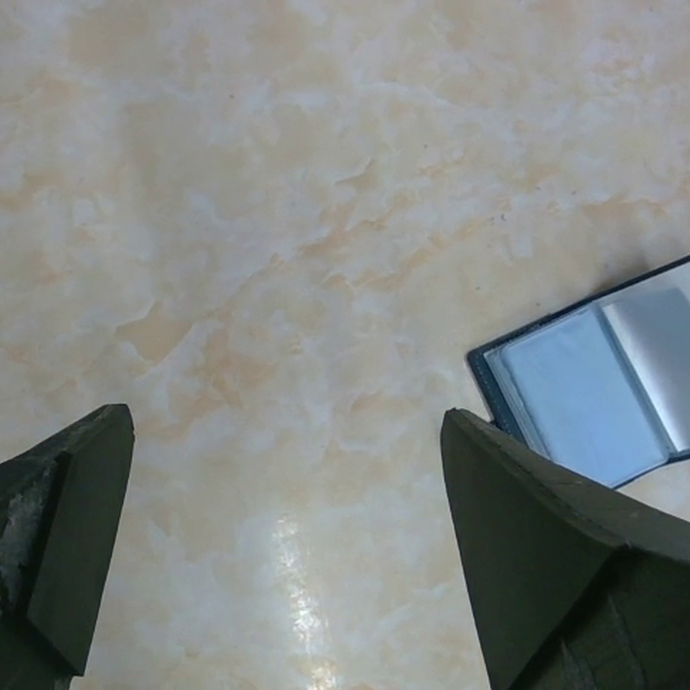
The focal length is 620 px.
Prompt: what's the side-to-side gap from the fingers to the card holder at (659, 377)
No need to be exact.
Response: About 21 cm to the right.

